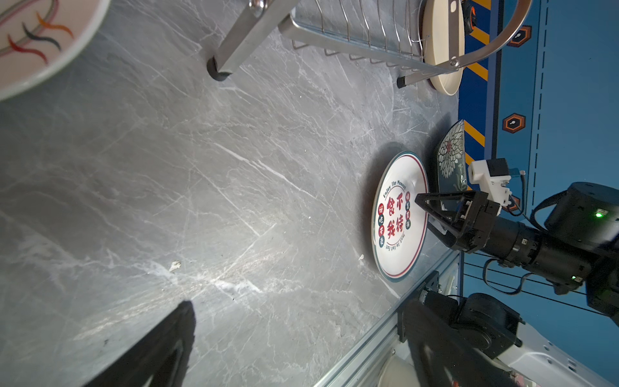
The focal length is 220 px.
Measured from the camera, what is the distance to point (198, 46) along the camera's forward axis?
0.529 ft

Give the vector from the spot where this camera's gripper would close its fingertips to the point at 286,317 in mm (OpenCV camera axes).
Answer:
(-16, 78, 140)

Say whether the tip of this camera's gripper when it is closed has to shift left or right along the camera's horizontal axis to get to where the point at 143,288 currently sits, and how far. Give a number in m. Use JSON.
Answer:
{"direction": "left", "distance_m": 0.107}

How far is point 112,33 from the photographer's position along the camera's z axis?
0.427 feet

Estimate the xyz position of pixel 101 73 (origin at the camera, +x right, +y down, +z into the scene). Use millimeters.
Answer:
(-118, -64, 128)

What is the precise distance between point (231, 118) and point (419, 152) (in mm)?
389

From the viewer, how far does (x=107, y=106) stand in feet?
0.429

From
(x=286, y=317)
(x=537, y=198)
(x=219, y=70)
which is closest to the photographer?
(x=219, y=70)

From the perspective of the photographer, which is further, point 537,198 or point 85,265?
point 537,198

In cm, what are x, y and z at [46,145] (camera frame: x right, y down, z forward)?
(-13.7, -2.2, 11.6)

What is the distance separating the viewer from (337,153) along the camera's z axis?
0.890ft

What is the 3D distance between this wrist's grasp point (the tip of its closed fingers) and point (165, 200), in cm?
12.1

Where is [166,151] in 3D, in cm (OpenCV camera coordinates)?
(-9.5, -2.5, 15.2)

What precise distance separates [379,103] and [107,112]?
0.317 meters

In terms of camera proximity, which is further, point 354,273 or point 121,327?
point 354,273

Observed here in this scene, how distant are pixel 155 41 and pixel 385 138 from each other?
0.308 m

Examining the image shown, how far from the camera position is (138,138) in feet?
0.464

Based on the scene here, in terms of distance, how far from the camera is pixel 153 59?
0.144 m

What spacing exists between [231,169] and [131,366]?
5.44 inches

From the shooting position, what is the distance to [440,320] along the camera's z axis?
81mm

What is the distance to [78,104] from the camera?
12.3 cm

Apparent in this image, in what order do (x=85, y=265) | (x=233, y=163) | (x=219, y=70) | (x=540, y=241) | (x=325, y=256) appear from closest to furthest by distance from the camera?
(x=85, y=265) < (x=219, y=70) < (x=233, y=163) < (x=325, y=256) < (x=540, y=241)

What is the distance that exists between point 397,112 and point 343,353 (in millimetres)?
360

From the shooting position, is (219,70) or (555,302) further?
(555,302)

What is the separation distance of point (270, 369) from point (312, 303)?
0.074m

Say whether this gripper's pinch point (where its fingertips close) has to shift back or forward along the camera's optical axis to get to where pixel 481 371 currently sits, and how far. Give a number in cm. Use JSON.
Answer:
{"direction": "back", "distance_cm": 3.2}

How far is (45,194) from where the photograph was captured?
0.384 ft
